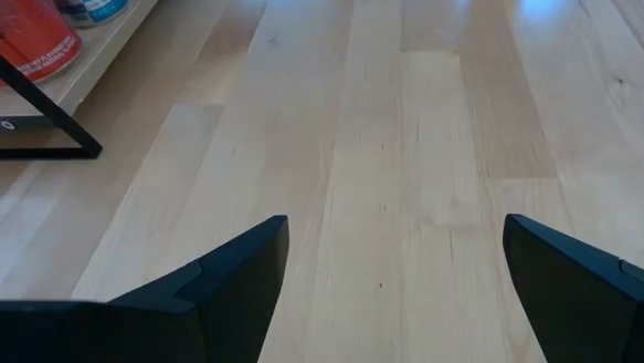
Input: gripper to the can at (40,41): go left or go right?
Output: left
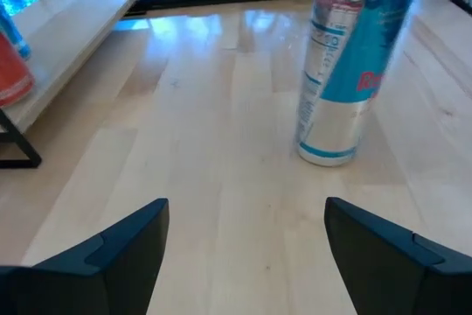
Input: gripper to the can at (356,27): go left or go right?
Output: right
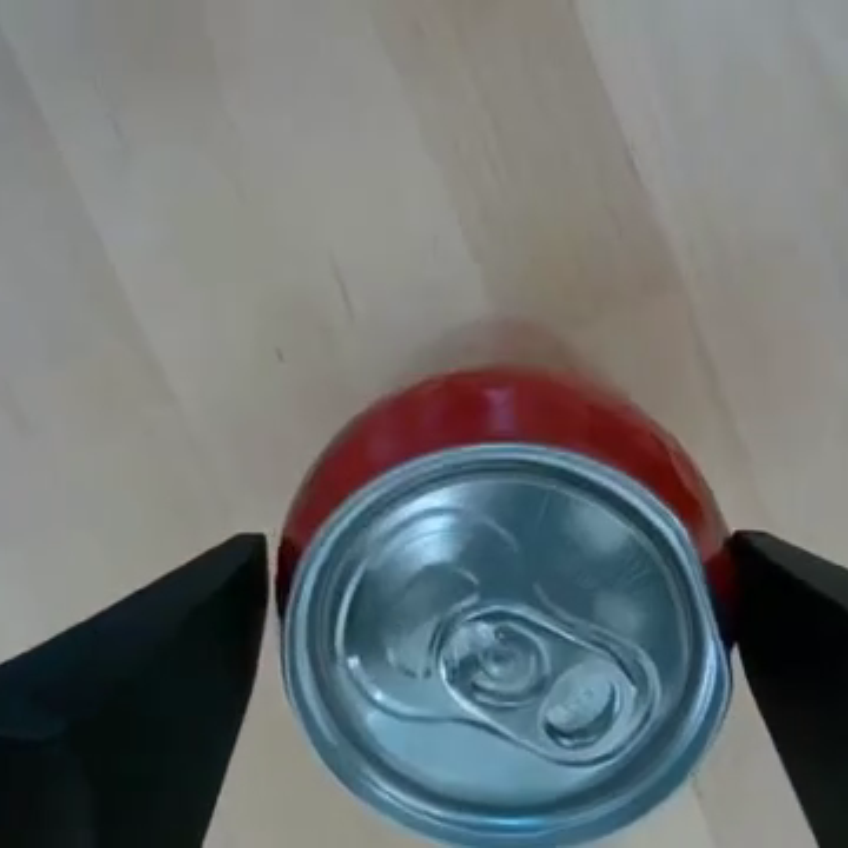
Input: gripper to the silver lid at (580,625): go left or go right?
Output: right
